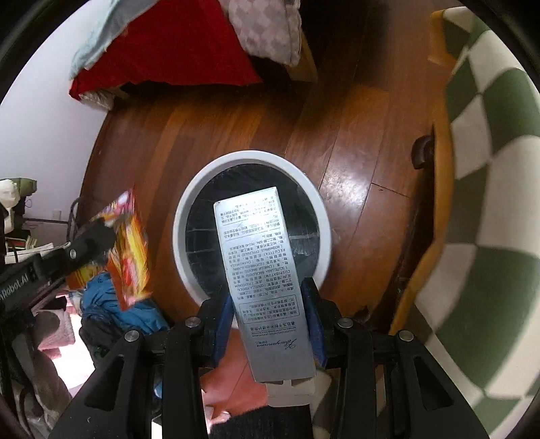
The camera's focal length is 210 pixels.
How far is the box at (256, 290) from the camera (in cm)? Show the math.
Real span ≈ 3.6 cm
Endpoints: (231, 296), (298, 280)
Span in the image = sqrt((298 - 231)^2 + (296 - 280)^2) = 69 px
Depth = focal length * real span / span in the image = 210 * 3.6 / 69 = 11.0 cm
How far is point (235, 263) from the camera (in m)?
0.11
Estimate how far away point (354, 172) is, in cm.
47.1
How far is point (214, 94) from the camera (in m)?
0.67
